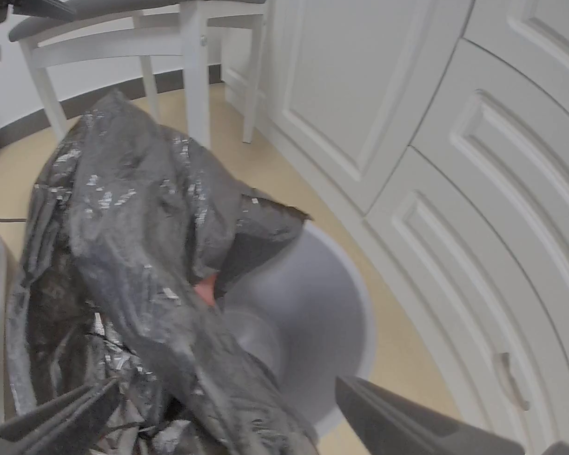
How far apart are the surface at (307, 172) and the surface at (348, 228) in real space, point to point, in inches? Roughly 7.4 in in a straight line.
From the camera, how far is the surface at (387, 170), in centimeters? Depth: 43.8 cm.
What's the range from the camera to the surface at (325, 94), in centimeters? Close to 50.1 cm.
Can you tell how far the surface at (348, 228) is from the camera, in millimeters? Around 586 mm.
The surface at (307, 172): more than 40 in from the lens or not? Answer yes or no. No.
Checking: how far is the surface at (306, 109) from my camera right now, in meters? Around 0.568 m.
